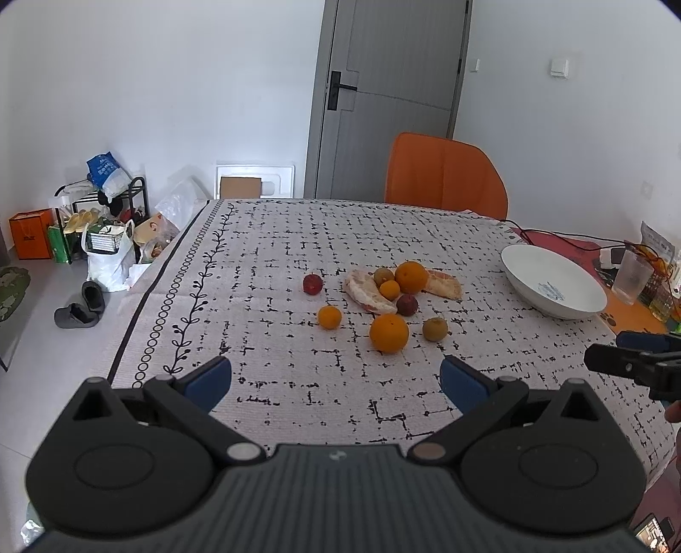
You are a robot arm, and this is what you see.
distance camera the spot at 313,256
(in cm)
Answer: ~44.1 cm
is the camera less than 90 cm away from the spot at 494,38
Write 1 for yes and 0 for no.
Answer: 0
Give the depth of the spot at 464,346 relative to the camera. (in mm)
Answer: ~325 mm
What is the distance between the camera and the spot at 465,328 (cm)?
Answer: ~35.3 cm
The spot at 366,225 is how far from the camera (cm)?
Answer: ~56.7 cm
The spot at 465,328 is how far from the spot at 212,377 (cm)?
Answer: ~31.4 cm
